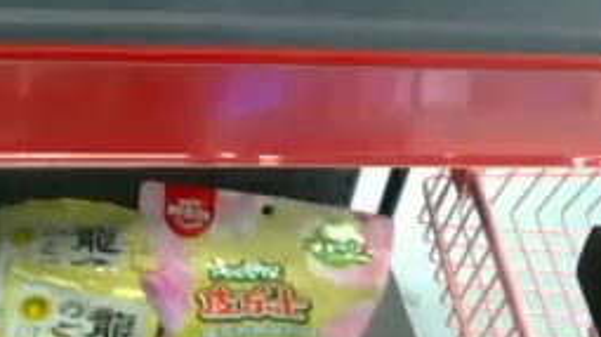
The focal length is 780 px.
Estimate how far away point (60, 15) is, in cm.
24.8
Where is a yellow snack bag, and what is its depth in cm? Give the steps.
Location: (260, 267)
Endpoints: (149, 296), (365, 328)
Span in pixels = sqrt((365 - 149)^2 + (328 - 296)^2) = 218 px
Actual span ≈ 15.4 cm
Distance = focal length * actual span / span in pixels = 780 * 15.4 / 218 = 55.1 cm
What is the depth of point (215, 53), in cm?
25.2
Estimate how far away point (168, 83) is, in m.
0.255
